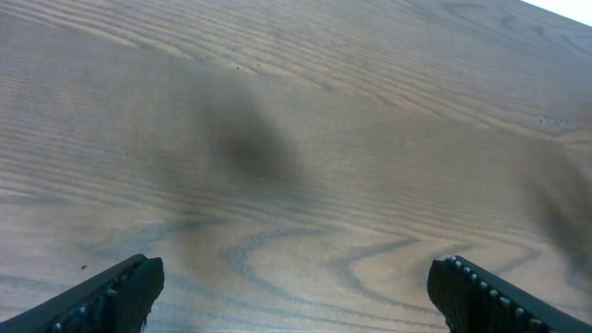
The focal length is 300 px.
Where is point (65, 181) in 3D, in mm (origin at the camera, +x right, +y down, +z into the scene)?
(-209, 13, 267)

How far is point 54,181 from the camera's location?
0.264m

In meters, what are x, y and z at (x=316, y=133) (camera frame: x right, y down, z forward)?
(0.022, -0.040, 0.361)

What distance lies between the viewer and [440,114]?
0.434 metres

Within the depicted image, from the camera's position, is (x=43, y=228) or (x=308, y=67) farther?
(x=308, y=67)

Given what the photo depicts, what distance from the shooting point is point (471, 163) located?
417 mm

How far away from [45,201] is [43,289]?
7.3 centimetres

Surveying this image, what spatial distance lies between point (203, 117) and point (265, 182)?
3.88 inches

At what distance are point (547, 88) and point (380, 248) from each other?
18.66 inches

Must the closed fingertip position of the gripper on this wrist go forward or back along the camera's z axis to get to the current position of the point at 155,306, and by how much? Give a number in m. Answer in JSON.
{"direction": "forward", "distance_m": 0.159}

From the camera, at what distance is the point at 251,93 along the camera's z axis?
13.95 inches

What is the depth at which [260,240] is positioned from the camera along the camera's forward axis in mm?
298

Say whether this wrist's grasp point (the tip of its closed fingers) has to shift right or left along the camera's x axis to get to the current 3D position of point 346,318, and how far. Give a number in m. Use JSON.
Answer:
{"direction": "right", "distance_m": 0.048}

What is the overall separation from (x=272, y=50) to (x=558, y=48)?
0.600 metres

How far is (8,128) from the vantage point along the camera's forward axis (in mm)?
269

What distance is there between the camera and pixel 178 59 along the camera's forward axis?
34.3 centimetres

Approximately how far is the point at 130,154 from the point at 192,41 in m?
0.158

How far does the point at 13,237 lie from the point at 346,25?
450 millimetres

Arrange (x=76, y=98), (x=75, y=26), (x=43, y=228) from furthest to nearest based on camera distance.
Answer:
1. (x=75, y=26)
2. (x=76, y=98)
3. (x=43, y=228)

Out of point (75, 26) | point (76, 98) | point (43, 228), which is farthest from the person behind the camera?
point (75, 26)

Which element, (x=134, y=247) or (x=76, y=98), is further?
(x=76, y=98)

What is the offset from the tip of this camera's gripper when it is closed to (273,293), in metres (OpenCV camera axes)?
(-0.023, 0.086, 0.189)

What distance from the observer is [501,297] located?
7.0 cm

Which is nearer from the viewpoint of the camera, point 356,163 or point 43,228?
point 43,228

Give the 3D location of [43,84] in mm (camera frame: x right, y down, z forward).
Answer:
(-249, -81, 291)

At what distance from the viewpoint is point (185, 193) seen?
0.293m

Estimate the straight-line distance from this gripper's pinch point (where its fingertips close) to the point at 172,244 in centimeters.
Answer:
21.6
